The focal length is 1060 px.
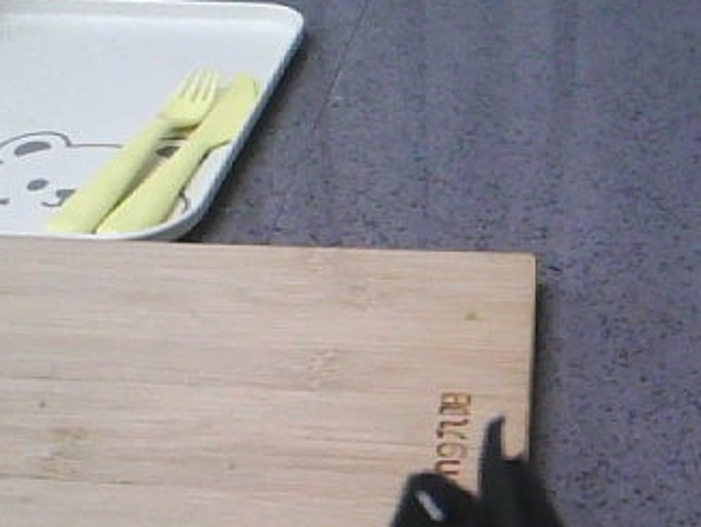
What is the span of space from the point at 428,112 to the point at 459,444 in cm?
26.3

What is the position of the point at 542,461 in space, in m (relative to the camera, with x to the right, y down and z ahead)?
(0.062, 0.064, 0.338)

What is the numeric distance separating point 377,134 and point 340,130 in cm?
2.0

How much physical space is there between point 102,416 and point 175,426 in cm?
2.6

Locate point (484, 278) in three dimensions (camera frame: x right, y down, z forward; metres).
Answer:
(0.051, 0.006, 0.396)

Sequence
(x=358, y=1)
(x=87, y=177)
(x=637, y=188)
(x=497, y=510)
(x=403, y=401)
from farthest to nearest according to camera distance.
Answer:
(x=358, y=1)
(x=87, y=177)
(x=637, y=188)
(x=403, y=401)
(x=497, y=510)

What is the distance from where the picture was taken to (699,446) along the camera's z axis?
0.337 metres

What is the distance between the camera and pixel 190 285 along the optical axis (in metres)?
0.407

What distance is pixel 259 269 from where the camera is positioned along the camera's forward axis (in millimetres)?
412

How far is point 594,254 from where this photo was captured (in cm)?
43.3

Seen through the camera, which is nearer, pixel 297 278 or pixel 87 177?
pixel 297 278

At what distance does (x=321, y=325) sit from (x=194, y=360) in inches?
1.78

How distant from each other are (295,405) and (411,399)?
3.8 cm

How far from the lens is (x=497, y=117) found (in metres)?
0.542

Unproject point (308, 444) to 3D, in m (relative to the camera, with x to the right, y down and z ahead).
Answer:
(-0.013, 0.056, 0.331)

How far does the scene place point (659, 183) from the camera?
1.561 feet

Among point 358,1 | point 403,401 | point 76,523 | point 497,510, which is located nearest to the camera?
point 497,510

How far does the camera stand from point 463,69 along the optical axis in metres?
0.595

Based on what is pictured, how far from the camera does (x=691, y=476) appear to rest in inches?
12.88

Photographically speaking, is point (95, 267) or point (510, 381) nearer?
point (510, 381)

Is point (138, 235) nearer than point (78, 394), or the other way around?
point (78, 394)

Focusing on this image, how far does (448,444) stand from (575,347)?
83mm

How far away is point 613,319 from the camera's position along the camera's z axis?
0.397 metres
